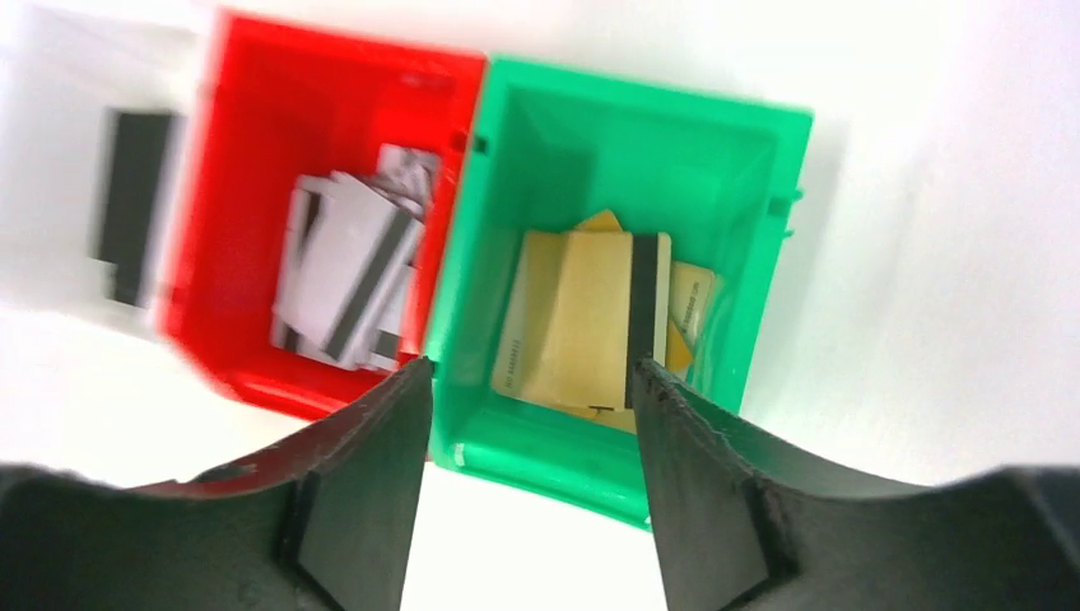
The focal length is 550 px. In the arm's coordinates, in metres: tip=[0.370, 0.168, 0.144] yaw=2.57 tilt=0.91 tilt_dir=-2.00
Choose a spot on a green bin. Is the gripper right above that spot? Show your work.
Green bin: at (594, 143)
Going straight down, the gripper lands at: (579, 343)
Offset right in the image ≈ 0.009 m
Offset up in the image ≈ 0.096 m
Image right, in the arm's axes = (cos(yaw), sin(yaw)) = (cos(2.57), sin(2.57)) = (-0.841, 0.541)
Image up, in the arm's axes = (-sin(yaw), cos(yaw)) = (-0.541, -0.841)
Move = offset right × image right + offset up × image up = 0.009 × (-0.841, 0.541) + 0.096 × (-0.541, -0.841) = (-0.060, -0.076) m
Target = tip + move = (0.370, 0.168) + (-0.060, -0.076) = (0.310, 0.092) m
Length of the move = √((-0.060)² + (-0.076)²) = 0.097 m
Lined up (within 0.02 m)? 0.097 ≥ 0.02, so no
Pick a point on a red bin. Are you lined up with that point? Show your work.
Red bin: at (320, 94)
Going straight down, the gripper lands at: (579, 343)
Offset right in the image ≈ -0.124 m
Offset up in the image ≈ 0.122 m
Image right, in the arm's axes = (cos(yaw), sin(yaw)) = (cos(2.57), sin(2.57)) = (-0.841, 0.541)
Image up, in the arm's axes = (-sin(yaw), cos(yaw)) = (-0.541, -0.841)
Move = offset right × image right + offset up × image up = -0.124 × (-0.841, 0.541) + 0.122 × (-0.541, -0.841) = (0.038, -0.170) m
Target = tip + move = (0.370, 0.168) + (0.038, -0.170) = (0.408, -0.002) m
Length of the move = √(0.038² + (-0.170)²) = 0.174 m
Lined up (within 0.02 m)? 0.174 ≥ 0.02, so no
